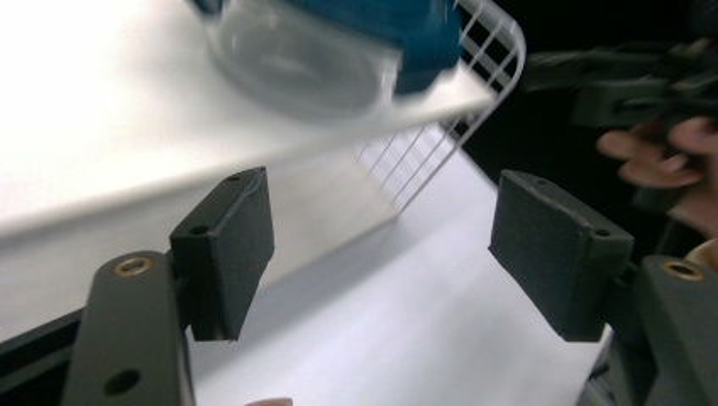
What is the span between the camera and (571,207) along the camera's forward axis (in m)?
0.08

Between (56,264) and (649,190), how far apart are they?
47.3cm

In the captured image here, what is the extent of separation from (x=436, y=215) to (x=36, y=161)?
44.3 centimetres

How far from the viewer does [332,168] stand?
18.28 inches

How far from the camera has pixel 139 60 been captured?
0.19 meters

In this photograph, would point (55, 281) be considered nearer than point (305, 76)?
No

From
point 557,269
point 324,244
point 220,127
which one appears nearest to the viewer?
point 557,269

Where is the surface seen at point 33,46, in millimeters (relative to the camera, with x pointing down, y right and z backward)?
(-71, -147, -165)

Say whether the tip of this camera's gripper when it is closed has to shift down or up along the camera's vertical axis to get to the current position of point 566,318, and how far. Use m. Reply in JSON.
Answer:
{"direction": "down", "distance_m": 0.030}

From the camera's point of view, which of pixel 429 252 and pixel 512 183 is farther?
pixel 429 252

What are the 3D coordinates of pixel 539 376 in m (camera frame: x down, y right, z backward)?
(0.200, 0.207, -0.420)

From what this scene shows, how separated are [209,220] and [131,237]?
0.29 metres

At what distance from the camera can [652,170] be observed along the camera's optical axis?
28.5cm

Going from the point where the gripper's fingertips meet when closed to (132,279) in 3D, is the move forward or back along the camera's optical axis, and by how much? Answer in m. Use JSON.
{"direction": "back", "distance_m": 0.040}

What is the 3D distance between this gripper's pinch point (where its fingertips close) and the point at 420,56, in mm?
104

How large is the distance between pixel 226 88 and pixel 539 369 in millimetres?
444

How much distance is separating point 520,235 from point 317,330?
286 mm

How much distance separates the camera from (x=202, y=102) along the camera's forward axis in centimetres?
18.5

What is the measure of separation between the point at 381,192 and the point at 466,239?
14.1 centimetres

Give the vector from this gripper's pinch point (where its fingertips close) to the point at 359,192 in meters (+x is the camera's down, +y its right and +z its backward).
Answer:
(-0.009, -0.004, -0.350)

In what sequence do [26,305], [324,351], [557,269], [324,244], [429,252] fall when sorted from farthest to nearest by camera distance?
[429,252] → [324,244] → [324,351] → [26,305] → [557,269]

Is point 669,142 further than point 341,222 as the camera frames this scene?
No

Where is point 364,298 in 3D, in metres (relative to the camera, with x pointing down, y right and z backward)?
(0.101, 0.006, -0.389)

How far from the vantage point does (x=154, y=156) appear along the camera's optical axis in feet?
0.51

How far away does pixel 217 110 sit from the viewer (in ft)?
0.61

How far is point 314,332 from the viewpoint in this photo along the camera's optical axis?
0.34 m

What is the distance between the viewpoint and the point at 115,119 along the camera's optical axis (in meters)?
0.16
